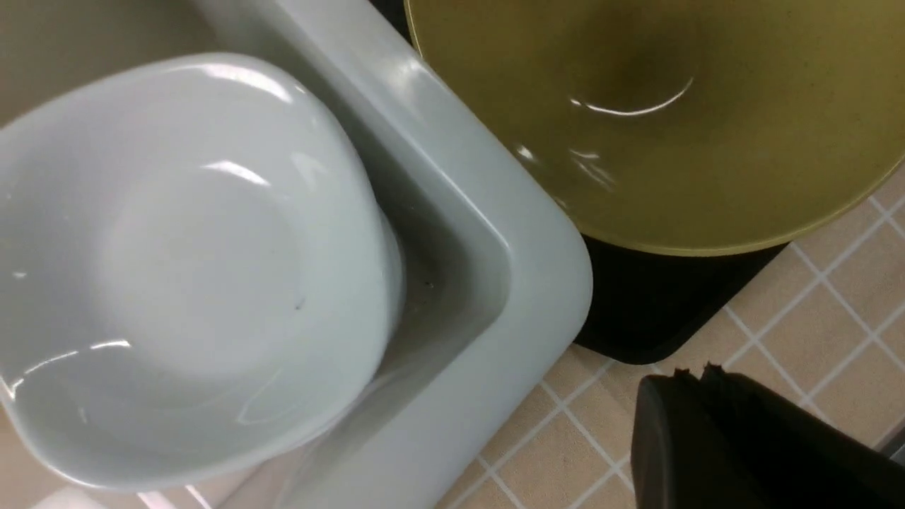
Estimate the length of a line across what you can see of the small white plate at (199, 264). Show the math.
Actual span ≈ 12.5 cm
Edges: (126, 72), (240, 467)
Span in pixels = √((240 − 126)² + (467 − 72)²) = 411 px
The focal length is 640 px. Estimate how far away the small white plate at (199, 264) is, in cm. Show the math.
Depth = focal length × actual span / span in pixels = 640 × 12.5 / 411 = 19.5 cm
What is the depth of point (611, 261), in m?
0.32
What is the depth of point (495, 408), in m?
0.17
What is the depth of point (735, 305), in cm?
32.3
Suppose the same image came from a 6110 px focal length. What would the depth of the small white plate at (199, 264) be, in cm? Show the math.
Depth = focal length × actual span / span in pixels = 6110 × 12.5 / 411 = 185.8 cm
